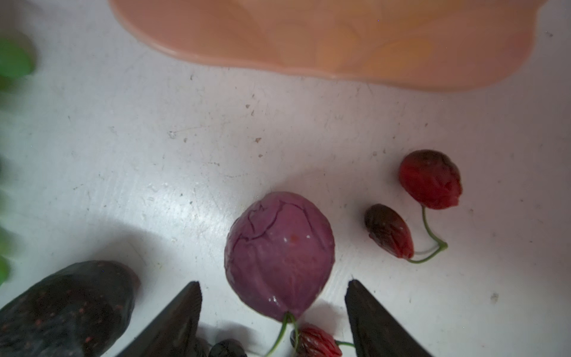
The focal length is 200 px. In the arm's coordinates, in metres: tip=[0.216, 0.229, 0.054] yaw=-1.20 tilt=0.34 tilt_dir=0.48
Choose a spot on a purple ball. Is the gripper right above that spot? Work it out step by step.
Purple ball: at (279, 247)
Spot straight below the gripper: (273, 291)
Gap right in the image ~ 0.004 m
Gap up in the image ~ 0.023 m
Image right, in the arm's axes = (cos(yaw), sin(yaw)) = (cos(-1.20), sin(-1.20)) = (0.362, -0.932)
Image up, in the arm's axes = (-sin(yaw), cos(yaw)) = (0.932, 0.362)
Move = gap right * image right + gap up * image up = 0.004 * (0.362, -0.932) + 0.023 * (0.932, 0.362) = (0.023, 0.005) m
New position = tip + move = (0.216, 0.229) + (0.023, 0.005) = (0.239, 0.234) m
Length of the move = sqrt(0.023**2 + 0.005**2) = 0.024 m
Lined up (within 0.02 m)? 0.024 >= 0.02, so no
